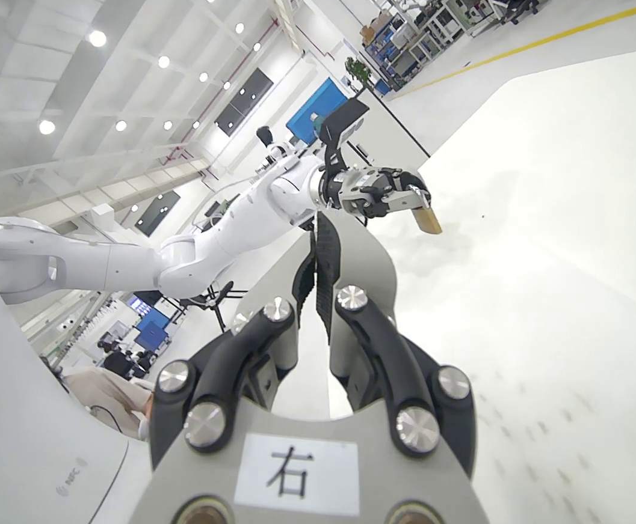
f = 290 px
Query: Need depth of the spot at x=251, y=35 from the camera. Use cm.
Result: 542.0 centimetres
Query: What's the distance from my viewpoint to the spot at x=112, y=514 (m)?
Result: 0.289 metres
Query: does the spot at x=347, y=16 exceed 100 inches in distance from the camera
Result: Yep
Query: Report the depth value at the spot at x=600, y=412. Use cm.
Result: 17.5 centimetres
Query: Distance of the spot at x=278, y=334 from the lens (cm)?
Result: 8.3 centimetres
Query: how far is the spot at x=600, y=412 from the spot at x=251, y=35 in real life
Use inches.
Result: 286.9 inches
